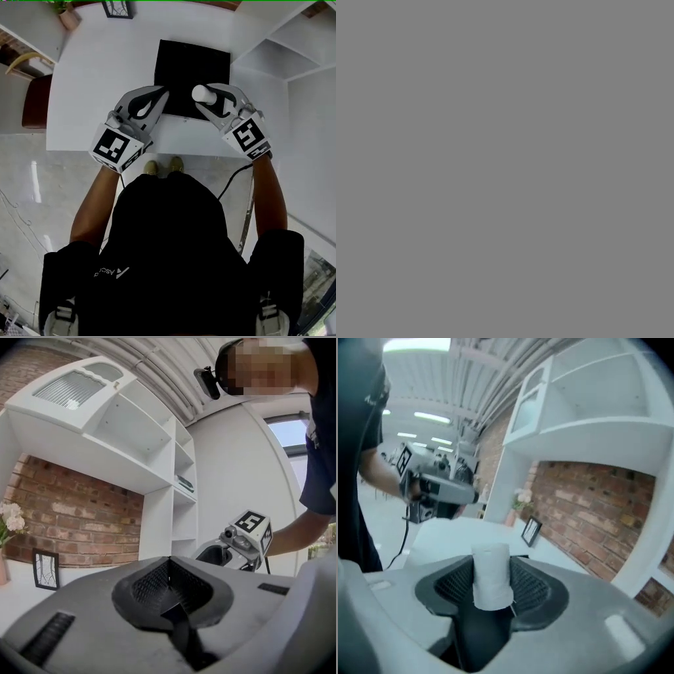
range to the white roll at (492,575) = 90 mm
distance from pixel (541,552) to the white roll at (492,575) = 509 mm
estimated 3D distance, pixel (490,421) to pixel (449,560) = 3252 mm
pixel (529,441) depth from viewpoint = 438 mm
